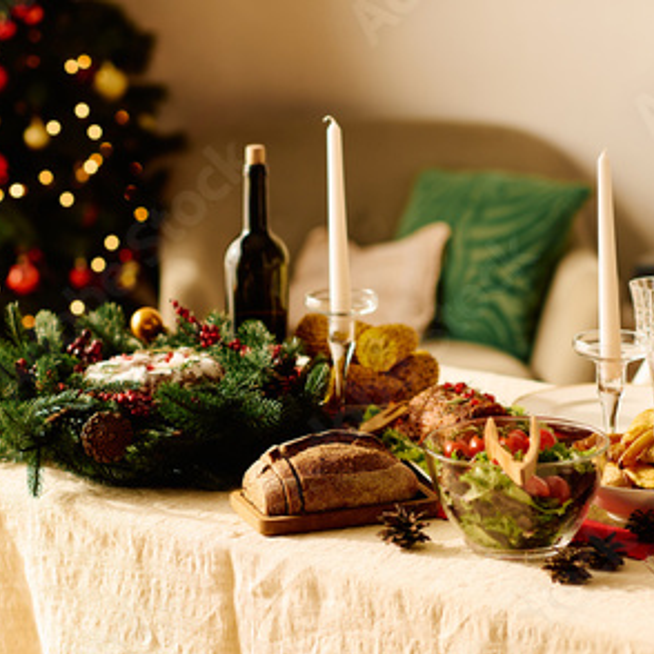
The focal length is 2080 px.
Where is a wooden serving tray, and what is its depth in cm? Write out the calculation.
Position in the image: (330, 517)
Edges: (243, 519), (439, 508)
Span in pixels = √((439 - 243)² + (519 - 508)²) = 196 px
True span ≈ 21.5 cm
Depth = focal length · true span / span in pixels = 2080 · 21.5 / 196 = 228.2 cm
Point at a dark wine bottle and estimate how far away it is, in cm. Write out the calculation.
Position in the image: (256, 259)
Edges: (252, 145), (274, 337)
Span in pixels = √((274 - 252)² + (337 - 145)²) = 193 px
True span ≈ 24.8 cm
Depth = focal length · true span / span in pixels = 2080 · 24.8 / 193 = 267.3 cm
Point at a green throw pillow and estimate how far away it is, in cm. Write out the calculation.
Position in the image: (494, 250)
Edges: (492, 172), (499, 348)
Span in pixels = √((499 - 492)² + (348 - 172)²) = 176 px
True span ≈ 36.3 cm
Depth = focal length · true span / span in pixels = 2080 · 36.3 / 176 = 429.0 cm
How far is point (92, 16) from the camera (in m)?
4.590
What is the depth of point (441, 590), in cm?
210.3
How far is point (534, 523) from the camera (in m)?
2.141
